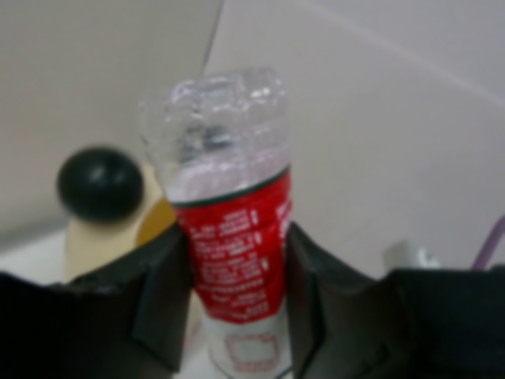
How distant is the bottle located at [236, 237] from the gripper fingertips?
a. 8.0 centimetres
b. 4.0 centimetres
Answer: b. 4.0 centimetres
